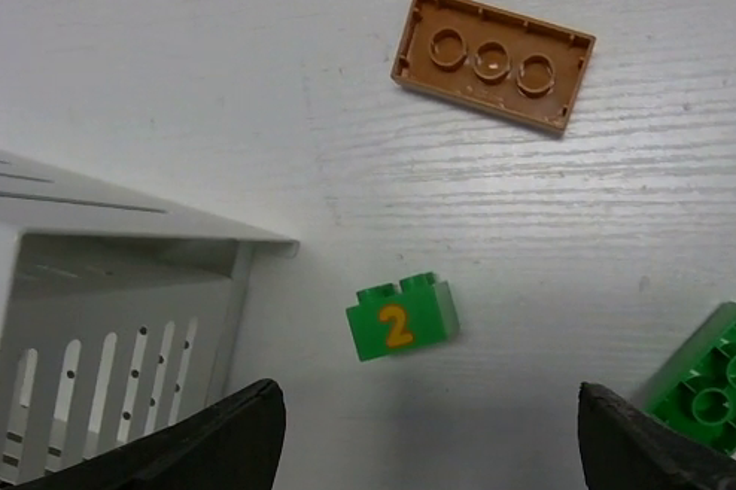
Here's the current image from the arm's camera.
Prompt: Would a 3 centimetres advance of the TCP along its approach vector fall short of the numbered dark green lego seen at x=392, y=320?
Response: Yep

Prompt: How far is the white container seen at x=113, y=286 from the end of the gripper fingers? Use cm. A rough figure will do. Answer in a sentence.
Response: The distance from the fingertips to the white container seen at x=113, y=286 is 9 centimetres.

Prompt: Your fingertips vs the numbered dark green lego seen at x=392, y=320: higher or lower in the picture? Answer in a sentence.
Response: In the picture, the fingertips appear lower than the numbered dark green lego seen at x=392, y=320.

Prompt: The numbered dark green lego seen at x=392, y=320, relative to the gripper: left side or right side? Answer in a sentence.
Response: With the gripper as reference, the numbered dark green lego seen at x=392, y=320 sits to the left.

